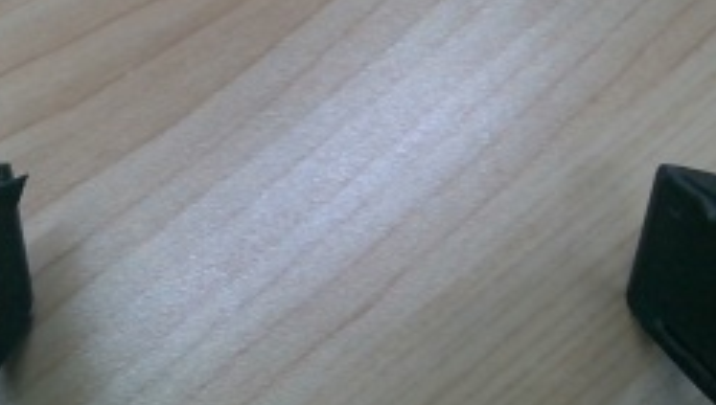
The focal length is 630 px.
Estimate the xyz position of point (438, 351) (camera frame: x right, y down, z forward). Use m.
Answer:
(0.012, 0.023, 0.098)

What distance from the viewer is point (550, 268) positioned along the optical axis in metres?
0.105

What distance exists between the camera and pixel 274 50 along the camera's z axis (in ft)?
0.376

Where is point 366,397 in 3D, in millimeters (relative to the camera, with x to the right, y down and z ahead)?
(1, 29, 94)

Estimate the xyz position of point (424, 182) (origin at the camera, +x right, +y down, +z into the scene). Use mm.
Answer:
(11, -3, 108)

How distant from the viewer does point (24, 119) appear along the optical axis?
0.342 feet

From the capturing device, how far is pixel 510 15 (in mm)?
123

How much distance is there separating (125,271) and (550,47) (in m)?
0.087

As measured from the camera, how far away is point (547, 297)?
4.05 inches

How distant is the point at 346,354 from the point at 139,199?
0.042 m

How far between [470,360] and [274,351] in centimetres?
3.0

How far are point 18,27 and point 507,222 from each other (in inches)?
3.77

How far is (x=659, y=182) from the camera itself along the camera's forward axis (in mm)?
86

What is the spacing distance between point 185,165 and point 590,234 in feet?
0.225

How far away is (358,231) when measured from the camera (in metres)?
0.103

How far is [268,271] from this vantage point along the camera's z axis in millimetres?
99

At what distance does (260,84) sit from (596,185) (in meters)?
0.061

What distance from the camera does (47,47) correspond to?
0.361ft
